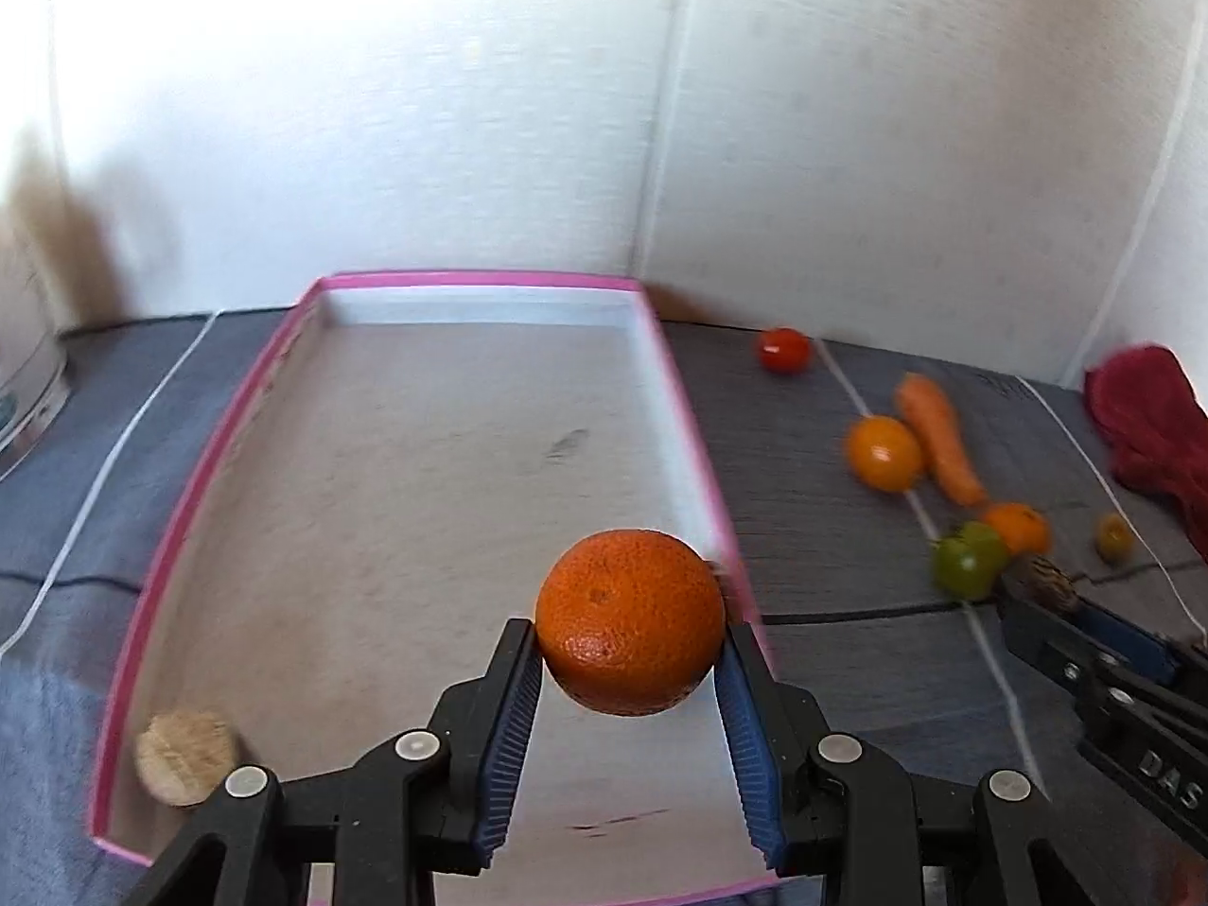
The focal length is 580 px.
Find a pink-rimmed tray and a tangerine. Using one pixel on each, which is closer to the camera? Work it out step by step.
Pink-rimmed tray: pixel (685, 432), depth ≈ 22.6 cm
Tangerine: pixel (631, 620), depth ≈ 10.2 cm
Comparison: 10.2 < 22.6
Answer: tangerine
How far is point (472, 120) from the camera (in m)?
0.249
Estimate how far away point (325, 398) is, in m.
0.252
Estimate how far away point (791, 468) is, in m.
0.263
